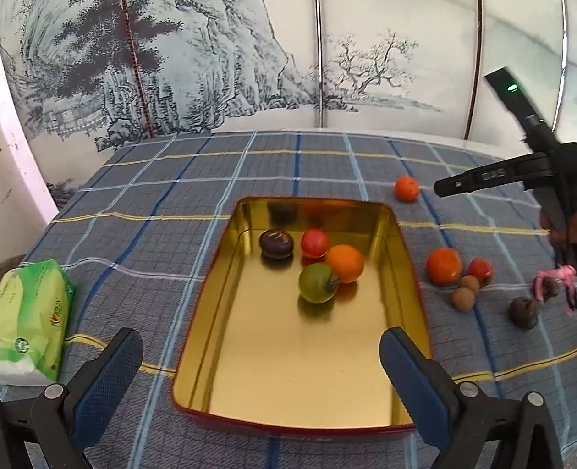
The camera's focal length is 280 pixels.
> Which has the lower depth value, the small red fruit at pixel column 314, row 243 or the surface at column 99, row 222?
The small red fruit at pixel column 314, row 243.
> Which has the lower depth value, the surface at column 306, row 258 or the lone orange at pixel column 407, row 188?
The surface at column 306, row 258.
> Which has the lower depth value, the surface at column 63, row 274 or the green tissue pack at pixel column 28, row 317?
The green tissue pack at pixel column 28, row 317.
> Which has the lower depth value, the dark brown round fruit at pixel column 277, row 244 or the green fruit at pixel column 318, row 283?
The green fruit.
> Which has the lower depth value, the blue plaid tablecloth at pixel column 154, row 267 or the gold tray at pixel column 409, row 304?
The gold tray.
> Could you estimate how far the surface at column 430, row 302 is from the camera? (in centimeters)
About 25.6 cm.
